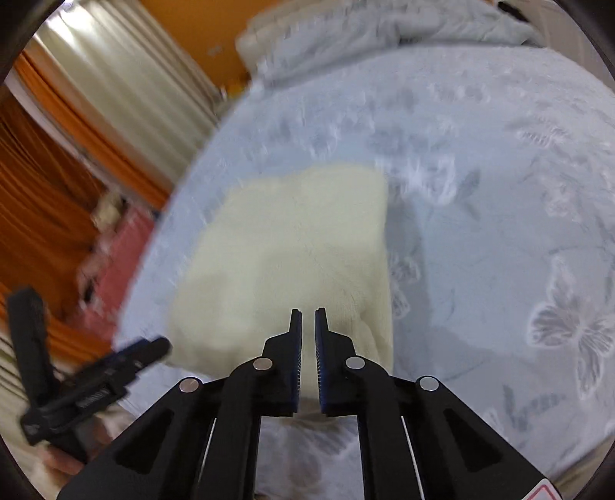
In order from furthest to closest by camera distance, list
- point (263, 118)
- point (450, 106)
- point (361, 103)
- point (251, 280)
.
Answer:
point (263, 118) → point (361, 103) → point (450, 106) → point (251, 280)

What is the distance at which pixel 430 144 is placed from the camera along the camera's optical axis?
0.282 meters

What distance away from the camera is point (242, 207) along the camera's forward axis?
0.298m

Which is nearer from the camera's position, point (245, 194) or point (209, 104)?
point (245, 194)

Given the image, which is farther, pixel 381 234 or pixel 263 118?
pixel 263 118

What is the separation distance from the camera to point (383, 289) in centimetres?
17.2

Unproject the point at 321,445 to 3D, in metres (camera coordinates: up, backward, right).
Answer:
(-0.168, -0.168, 0.011)

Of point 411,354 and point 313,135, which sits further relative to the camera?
point 313,135

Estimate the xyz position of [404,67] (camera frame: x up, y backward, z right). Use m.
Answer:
(0.538, -0.468, 0.268)

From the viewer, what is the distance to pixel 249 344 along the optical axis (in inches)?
7.03

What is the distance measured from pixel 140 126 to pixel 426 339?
1.726 m

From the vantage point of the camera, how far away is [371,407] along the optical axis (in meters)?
0.057

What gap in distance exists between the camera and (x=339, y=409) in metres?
0.065

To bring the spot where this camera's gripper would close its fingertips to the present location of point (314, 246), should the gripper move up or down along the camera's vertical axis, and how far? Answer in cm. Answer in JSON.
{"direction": "up", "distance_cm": 4.8}

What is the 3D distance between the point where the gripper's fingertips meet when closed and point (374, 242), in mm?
93

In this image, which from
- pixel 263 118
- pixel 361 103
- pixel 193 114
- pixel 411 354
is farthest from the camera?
pixel 193 114

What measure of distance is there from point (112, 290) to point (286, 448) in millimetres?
1331

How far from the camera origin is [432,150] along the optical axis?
27.6 centimetres

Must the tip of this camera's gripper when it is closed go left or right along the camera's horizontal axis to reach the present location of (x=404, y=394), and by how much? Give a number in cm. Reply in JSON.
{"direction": "right", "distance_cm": 3.2}

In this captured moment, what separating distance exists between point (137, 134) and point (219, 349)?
1568 mm

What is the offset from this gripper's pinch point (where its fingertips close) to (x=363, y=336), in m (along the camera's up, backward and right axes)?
(-0.016, -0.026, 0.037)

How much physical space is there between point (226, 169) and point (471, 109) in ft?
1.829

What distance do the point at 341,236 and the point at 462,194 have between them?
0.517ft

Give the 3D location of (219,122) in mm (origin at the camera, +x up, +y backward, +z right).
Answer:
(1147, -1667, -748)

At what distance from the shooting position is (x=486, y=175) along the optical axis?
0.709ft

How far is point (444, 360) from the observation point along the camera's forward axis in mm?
161

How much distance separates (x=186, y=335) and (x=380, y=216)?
21.5 centimetres
